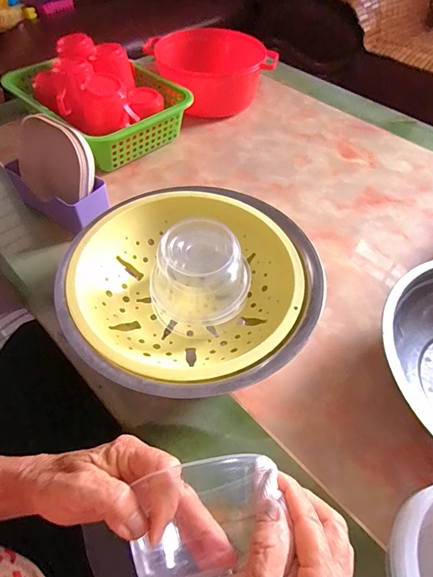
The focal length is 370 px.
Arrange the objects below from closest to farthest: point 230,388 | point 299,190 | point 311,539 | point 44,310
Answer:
point 311,539 < point 230,388 < point 44,310 < point 299,190

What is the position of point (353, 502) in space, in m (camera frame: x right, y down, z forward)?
(0.123, 0.193, 0.333)

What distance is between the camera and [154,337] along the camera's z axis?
1.399 ft

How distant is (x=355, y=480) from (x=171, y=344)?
228mm

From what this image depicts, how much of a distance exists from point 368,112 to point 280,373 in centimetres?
63.2

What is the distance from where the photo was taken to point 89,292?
1.352 ft

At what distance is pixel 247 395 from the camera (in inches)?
15.23

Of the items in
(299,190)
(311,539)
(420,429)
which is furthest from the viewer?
(299,190)

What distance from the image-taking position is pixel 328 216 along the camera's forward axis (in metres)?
0.564

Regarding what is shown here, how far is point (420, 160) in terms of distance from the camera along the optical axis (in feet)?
2.130

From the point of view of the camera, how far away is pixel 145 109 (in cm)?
61.7

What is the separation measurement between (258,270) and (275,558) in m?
0.318

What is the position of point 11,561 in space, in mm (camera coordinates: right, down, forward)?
(-194, 257, 352)

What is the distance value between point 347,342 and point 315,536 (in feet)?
0.827

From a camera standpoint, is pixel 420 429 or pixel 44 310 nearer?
pixel 420 429

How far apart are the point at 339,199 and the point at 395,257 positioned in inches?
5.36

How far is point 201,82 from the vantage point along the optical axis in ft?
2.208

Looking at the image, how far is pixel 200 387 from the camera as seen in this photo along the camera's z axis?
0.327 metres

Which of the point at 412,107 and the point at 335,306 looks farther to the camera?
the point at 412,107

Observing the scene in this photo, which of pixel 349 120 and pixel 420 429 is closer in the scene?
pixel 420 429

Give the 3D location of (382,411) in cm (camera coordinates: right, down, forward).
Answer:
(17.2, 12.8, 38.2)

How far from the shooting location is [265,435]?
360 mm

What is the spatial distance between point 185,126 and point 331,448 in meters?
0.625
